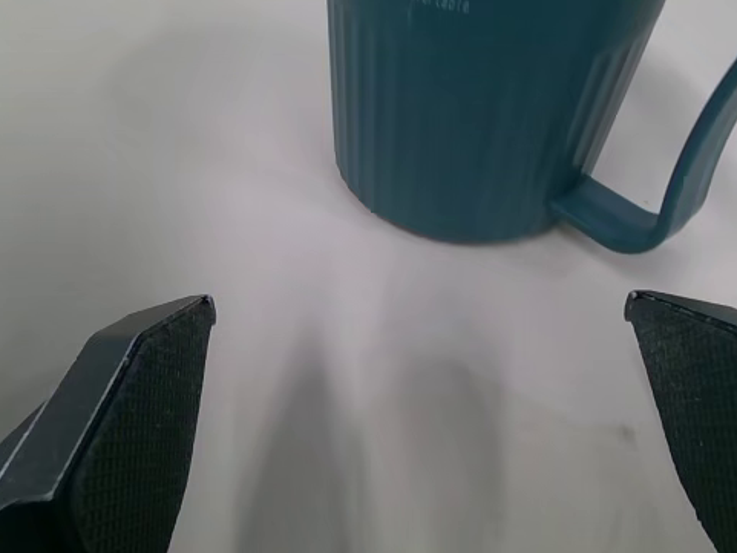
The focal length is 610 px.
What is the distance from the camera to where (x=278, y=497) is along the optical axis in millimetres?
113

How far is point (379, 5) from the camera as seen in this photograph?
114mm

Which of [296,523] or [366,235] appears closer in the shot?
[296,523]

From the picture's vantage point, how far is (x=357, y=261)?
15.2 centimetres

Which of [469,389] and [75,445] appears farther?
[469,389]

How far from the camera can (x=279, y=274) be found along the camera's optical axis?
0.486ft

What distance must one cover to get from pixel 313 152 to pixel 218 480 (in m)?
0.099

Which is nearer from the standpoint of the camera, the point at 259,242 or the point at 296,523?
the point at 296,523

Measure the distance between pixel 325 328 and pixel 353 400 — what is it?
0.064 ft

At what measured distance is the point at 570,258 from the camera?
155 mm

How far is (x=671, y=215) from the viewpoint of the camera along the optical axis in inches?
4.93

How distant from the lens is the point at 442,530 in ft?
0.365

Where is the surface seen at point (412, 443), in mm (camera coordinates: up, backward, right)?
(-34, -121, 9)

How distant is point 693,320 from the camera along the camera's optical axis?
3.28 inches

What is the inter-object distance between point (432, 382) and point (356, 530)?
0.115 ft

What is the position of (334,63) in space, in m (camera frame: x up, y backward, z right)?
(0.050, -0.141, -0.008)

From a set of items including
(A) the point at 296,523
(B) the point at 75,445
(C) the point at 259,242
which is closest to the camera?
(B) the point at 75,445

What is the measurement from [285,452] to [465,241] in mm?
70

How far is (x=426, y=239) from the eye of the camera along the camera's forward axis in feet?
0.516

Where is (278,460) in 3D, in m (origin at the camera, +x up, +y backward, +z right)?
(-0.036, -0.118, -0.018)

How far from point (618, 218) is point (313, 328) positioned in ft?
0.244

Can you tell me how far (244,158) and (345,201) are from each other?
0.110 ft

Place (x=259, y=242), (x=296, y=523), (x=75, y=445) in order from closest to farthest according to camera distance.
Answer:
1. (x=75, y=445)
2. (x=296, y=523)
3. (x=259, y=242)
